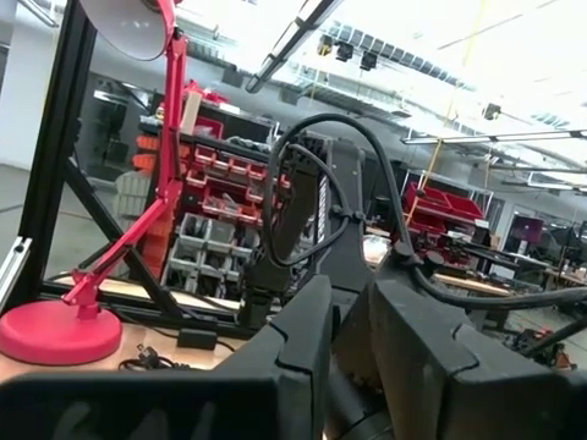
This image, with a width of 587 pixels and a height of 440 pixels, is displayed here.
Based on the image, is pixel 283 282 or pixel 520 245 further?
pixel 520 245

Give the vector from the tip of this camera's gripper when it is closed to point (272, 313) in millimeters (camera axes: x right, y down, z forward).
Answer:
(-54, 153, 622)

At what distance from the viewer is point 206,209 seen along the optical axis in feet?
7.371

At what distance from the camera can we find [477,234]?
4.441 meters

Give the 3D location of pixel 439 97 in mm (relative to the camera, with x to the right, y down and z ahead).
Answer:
(1828, -1534, 4874)

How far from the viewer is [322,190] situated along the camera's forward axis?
15.56 inches

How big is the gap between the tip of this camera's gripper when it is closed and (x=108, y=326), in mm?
543

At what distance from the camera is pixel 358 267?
343mm

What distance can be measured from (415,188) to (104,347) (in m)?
4.447

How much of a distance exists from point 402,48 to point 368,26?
46.1cm

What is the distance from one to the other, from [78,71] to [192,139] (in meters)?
1.709

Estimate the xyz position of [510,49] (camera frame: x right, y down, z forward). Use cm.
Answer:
(220.5, -173.2, 391.3)

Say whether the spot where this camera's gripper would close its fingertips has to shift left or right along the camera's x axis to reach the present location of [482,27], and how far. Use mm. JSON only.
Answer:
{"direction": "right", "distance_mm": 1806}

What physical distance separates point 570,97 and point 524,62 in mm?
810

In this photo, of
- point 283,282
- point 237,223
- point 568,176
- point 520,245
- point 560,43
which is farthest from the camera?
point 568,176

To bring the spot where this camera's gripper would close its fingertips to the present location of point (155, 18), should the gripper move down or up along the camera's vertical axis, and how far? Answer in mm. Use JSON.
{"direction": "up", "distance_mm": 259}

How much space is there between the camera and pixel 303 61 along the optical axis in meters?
4.663

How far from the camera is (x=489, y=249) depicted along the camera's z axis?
158.39 inches

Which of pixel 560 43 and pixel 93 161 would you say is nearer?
pixel 560 43

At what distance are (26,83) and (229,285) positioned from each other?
12.619ft

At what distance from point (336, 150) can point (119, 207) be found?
231.7 cm

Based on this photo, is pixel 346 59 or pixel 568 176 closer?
pixel 346 59

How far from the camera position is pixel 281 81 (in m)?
4.802

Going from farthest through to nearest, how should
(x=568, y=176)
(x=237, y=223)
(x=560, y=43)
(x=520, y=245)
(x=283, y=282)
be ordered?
(x=568, y=176)
(x=520, y=245)
(x=560, y=43)
(x=237, y=223)
(x=283, y=282)

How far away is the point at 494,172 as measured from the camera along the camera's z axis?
5.323m

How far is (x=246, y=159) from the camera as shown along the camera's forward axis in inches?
89.96

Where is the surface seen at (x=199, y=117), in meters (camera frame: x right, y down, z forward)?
(-0.821, -0.900, 3.540)
